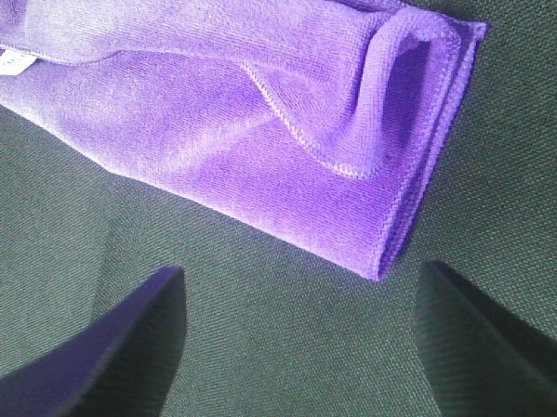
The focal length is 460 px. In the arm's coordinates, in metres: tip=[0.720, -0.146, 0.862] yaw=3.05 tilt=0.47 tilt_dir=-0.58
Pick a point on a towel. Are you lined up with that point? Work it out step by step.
Towel: pixel (288, 100)
Going straight down, the gripper lands at: (397, 203)
Error right in the image ≈ -0.047 m
Error up in the image ≈ 0.052 m
Image right, in the arm's axes = (cos(yaw), sin(yaw)) = (cos(3.05), sin(3.05)) = (-0.996, 0.091)
Image up, in the arm's axes = (-sin(yaw), cos(yaw)) = (-0.091, -0.996)
Move = error right · image right + error up · image up = -0.047 · (-0.996, 0.091) + 0.052 · (-0.091, -0.996) = (0.042, -0.056) m
New position = tip + move = (0.720, -0.146) + (0.042, -0.056) = (0.762, -0.202) m
Distance to move = √(0.042² + (-0.056)²) = 0.070 m
Lined up (within 0.02 m)? 0.070 ≥ 0.02, so no
